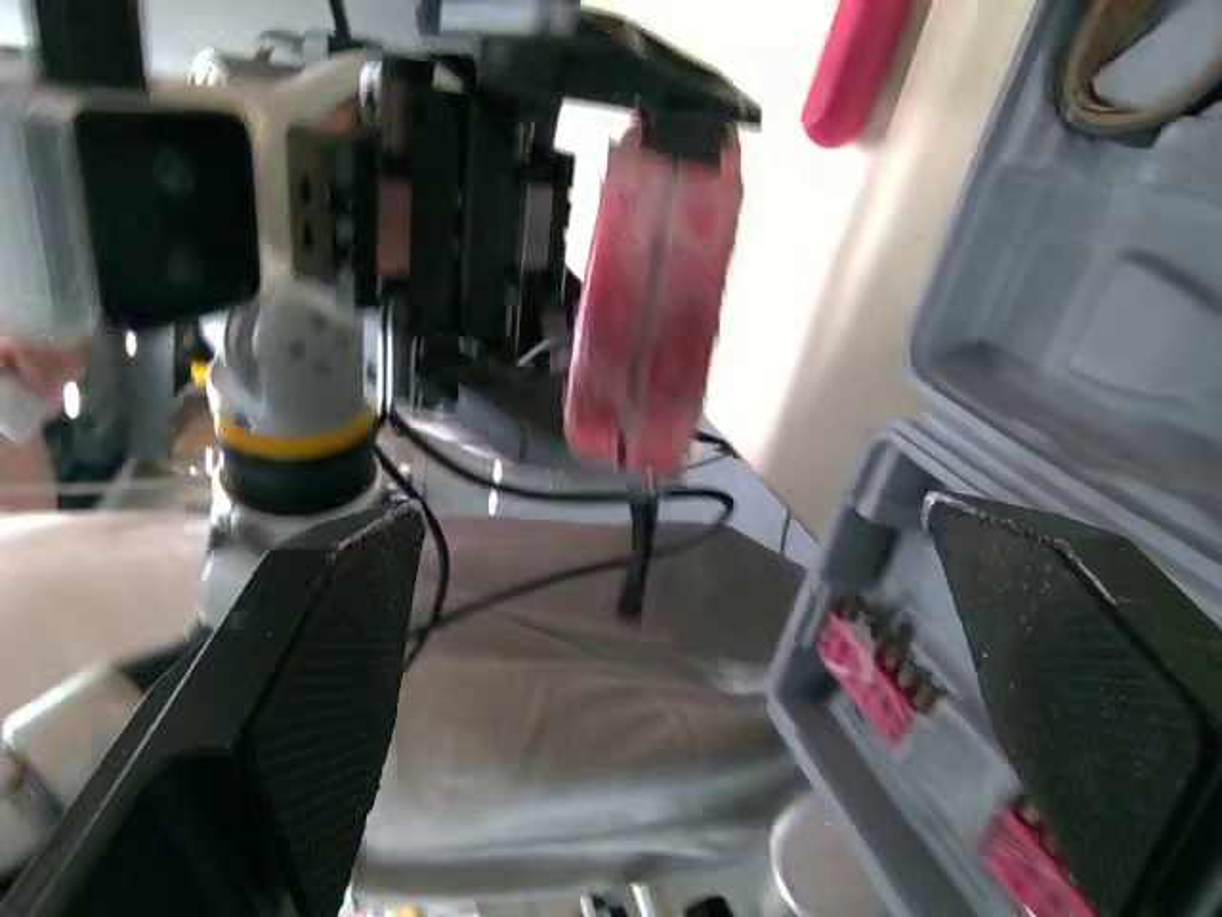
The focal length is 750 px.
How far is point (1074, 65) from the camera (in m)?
0.18
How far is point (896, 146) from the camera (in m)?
0.25
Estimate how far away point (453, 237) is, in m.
0.17
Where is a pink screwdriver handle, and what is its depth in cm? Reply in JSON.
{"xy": [862, 69], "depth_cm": 25.7}
